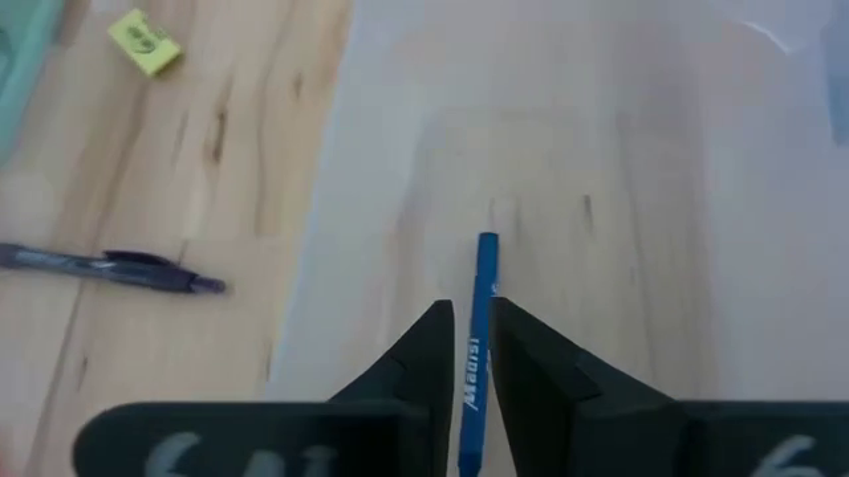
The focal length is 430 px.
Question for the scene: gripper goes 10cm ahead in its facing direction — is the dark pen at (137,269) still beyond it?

No.

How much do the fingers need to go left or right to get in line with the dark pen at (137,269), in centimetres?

Left 12.7cm.

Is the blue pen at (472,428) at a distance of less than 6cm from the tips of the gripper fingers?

Yes.

